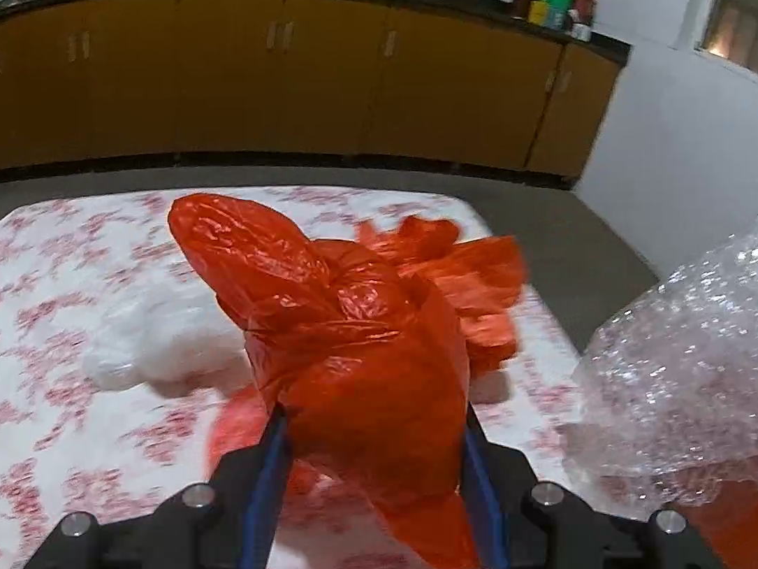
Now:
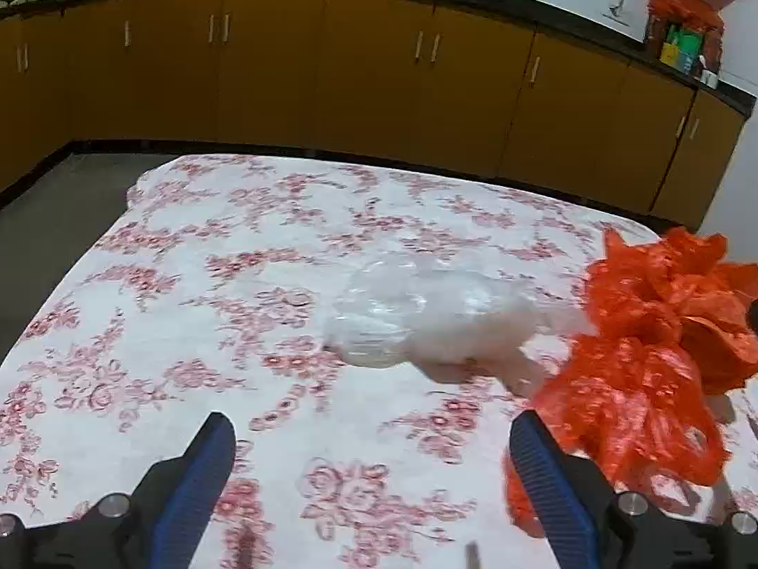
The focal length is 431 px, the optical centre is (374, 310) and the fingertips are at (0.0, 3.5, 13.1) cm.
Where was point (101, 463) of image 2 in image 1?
out of view
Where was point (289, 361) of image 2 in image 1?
[61, 393]
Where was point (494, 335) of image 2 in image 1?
[198, 354]
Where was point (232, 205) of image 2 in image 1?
[42, 257]
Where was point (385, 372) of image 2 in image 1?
[125, 394]
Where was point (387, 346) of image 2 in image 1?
[123, 373]
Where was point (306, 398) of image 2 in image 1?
[70, 422]
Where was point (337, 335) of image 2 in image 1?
[91, 369]
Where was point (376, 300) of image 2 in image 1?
[119, 335]
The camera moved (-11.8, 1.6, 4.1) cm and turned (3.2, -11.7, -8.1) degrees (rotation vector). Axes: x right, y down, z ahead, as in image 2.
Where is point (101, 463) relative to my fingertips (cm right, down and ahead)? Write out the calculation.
In image 1: out of view, so can't triangulate
Estimated depth ~ 15.1 cm
Right of the camera ~ -11.9 cm
Down from the camera ~ 6.6 cm
From the fingertips = (right, down, depth) - fingertips = (-11.9, 6.6, 15.1) - (0.0, 3.5, 13.1) = (-11.9, 3.1, 2.0) cm
Would the fingertips close on that exact spot? no
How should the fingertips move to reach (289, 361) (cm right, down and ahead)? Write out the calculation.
In image 1: (61, 393)
Lens distortion: too large to triangulate
Estimated depth ~ 21.5 cm
Right of the camera = (x - centre x) * depth / focal length = (289 - 374) * 21.5 / 431 = -4.2 cm
Down from the camera = (y - centre y) * depth / focal length = (361 - 310) * 21.5 / 431 = 2.5 cm
From the fingertips = (right, down, depth) - fingertips = (-4.2, 2.5, 21.5) - (0.0, 3.5, 13.1) = (-4.2, -1.0, 8.4) cm
Would the fingertips close on that exact spot? no
